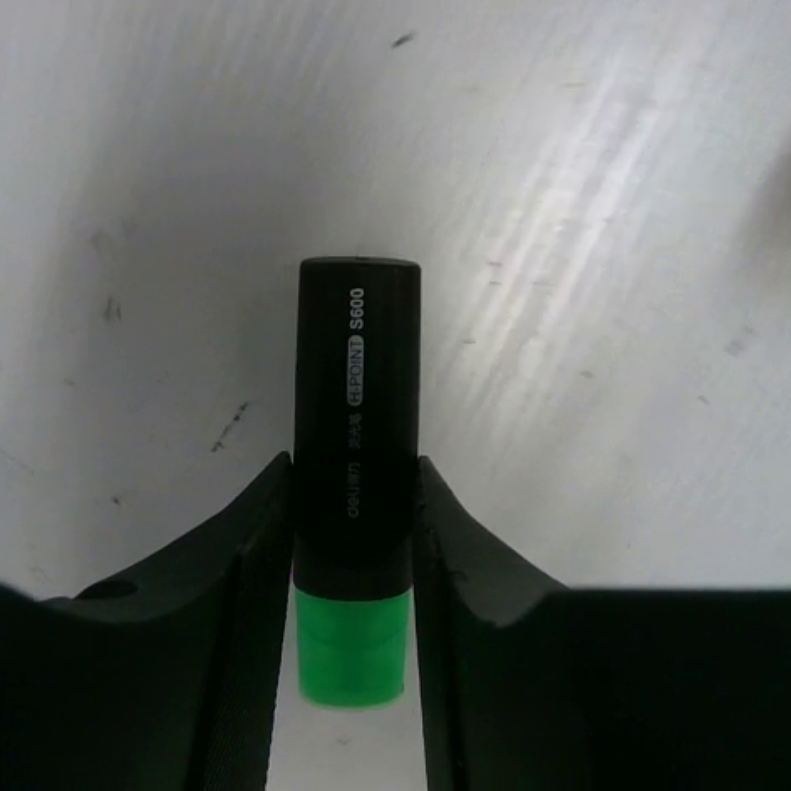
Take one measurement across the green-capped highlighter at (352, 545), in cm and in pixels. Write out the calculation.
Real span ≈ 9.7 cm
Edge pixels: (349, 706), (360, 259)
Span in pixels = √((360 - 349)² + (706 - 259)²) = 447 px
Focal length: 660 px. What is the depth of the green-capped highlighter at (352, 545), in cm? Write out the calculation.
Distance = focal length × real span / span in pixels = 660 × 9.7 / 447 = 14.3 cm
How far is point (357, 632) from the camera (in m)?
0.141
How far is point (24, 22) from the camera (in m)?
0.139
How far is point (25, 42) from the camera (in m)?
0.141
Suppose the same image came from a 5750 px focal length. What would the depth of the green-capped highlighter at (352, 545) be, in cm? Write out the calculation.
Distance = focal length × real span / span in pixels = 5750 × 9.7 / 447 = 124.8 cm
